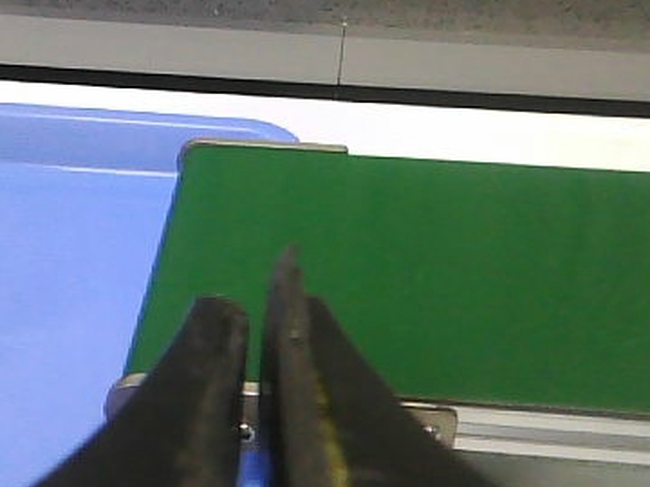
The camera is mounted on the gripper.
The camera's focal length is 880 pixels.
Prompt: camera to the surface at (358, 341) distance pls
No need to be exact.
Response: 0.32 m

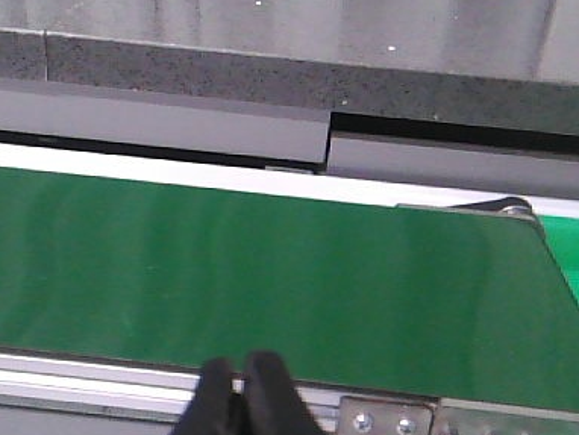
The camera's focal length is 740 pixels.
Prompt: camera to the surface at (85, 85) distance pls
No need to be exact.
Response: 0.57 m

